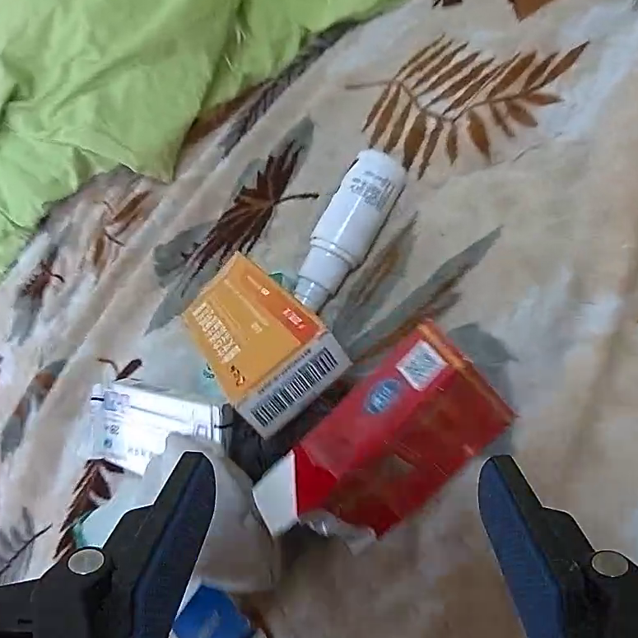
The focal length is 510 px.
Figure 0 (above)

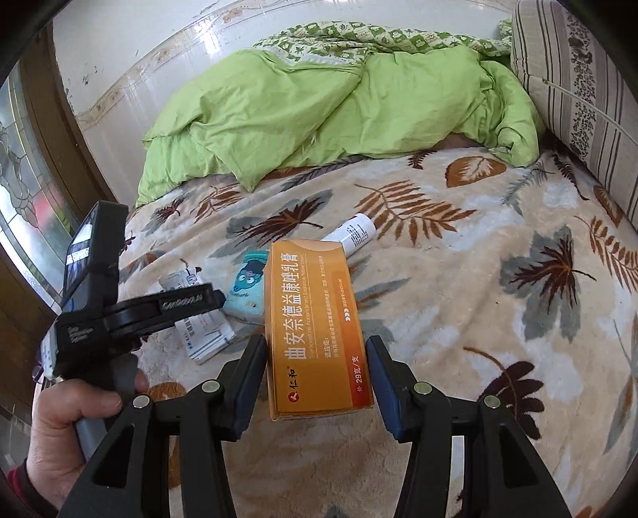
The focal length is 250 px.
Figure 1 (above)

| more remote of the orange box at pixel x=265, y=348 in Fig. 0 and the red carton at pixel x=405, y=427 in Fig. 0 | the orange box |
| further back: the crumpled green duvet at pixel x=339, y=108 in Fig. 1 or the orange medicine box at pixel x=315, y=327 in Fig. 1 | the crumpled green duvet |
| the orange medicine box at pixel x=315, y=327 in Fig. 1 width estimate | 4.7 centimeters |
